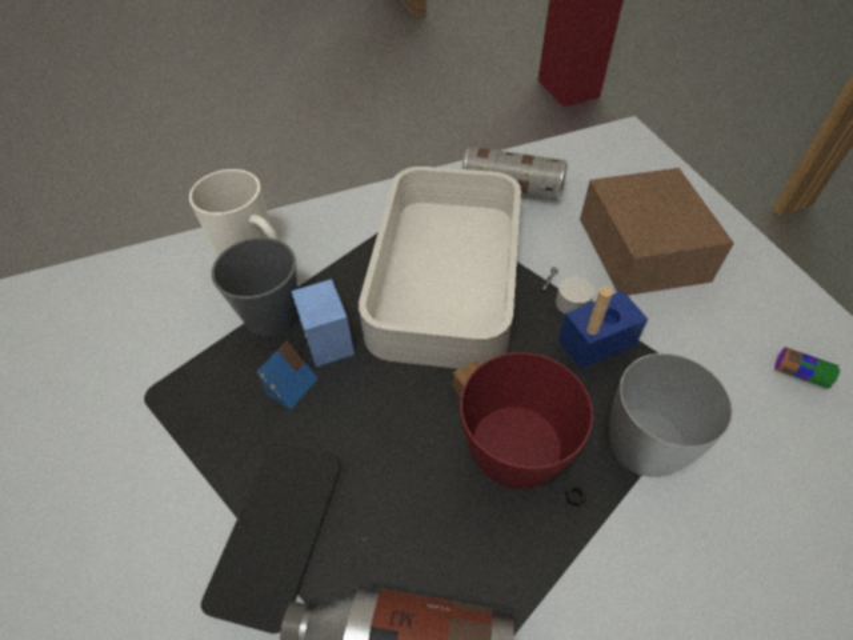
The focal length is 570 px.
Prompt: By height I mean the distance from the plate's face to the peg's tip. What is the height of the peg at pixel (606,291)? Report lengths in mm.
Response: 59

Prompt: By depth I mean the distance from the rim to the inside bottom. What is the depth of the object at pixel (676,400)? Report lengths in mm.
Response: 83

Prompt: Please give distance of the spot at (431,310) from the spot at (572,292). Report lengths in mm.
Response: 159

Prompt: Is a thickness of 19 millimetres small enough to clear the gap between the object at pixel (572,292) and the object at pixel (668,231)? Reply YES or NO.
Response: YES

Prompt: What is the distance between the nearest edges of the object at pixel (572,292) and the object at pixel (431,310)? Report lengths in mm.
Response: 51

